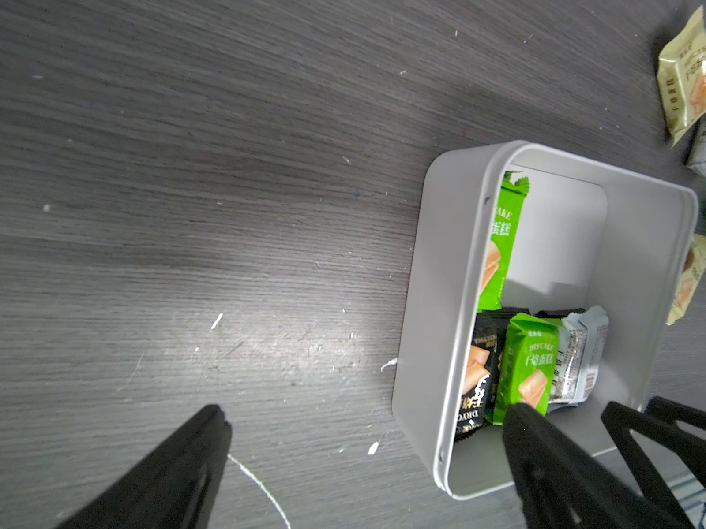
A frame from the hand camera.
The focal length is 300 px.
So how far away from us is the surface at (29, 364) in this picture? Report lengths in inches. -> 5.1
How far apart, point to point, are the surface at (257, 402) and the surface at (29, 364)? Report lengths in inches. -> 4.0
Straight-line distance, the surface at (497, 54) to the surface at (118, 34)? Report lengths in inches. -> 7.9
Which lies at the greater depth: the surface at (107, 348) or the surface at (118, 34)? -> surface at (107, 348)
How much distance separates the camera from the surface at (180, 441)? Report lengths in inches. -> 3.3
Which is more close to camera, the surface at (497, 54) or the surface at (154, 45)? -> surface at (154, 45)
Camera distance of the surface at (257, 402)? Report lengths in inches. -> 6.8
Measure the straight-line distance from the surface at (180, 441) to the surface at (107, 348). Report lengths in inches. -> 3.5
